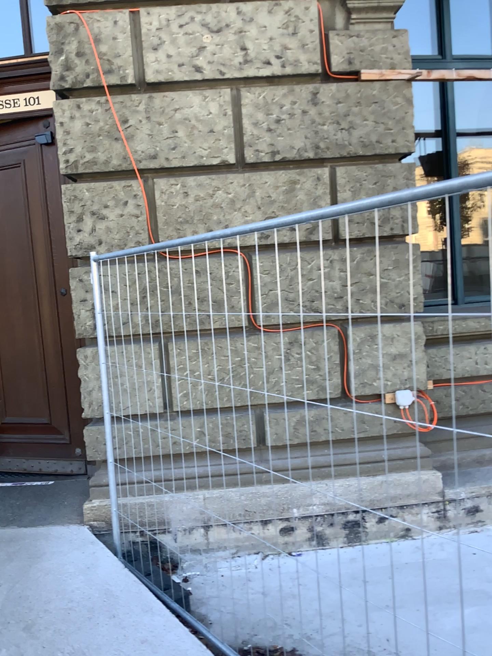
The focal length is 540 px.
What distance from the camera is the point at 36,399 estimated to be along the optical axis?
14.6ft

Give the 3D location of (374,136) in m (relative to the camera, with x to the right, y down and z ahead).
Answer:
(0.81, -1.16, 3.38)

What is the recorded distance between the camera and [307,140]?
3.38 metres

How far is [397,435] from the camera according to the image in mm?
3604

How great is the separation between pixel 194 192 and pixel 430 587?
2.62m

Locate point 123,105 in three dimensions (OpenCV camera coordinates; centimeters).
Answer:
(-75, -132, 333)

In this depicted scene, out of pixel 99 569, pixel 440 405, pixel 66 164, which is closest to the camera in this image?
pixel 99 569

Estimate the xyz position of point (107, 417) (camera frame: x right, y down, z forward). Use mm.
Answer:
(-839, 592, 3312)

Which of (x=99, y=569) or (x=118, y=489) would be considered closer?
(x=99, y=569)

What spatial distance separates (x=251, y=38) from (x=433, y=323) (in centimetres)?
226

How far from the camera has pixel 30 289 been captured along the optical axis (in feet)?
14.3

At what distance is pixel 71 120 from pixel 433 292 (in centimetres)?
284

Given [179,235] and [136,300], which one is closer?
[136,300]

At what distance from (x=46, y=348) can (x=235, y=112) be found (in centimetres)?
237

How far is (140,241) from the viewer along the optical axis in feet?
11.0

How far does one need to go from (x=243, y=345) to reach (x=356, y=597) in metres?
1.51

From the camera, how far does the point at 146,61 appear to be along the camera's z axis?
3.31m

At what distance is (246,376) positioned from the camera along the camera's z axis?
338 cm

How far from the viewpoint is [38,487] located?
3977 millimetres

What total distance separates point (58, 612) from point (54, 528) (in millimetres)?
885

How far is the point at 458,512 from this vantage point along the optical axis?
358cm

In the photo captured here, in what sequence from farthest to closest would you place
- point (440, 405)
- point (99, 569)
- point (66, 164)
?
point (440, 405) > point (66, 164) > point (99, 569)

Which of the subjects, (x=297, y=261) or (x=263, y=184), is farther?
(x=263, y=184)
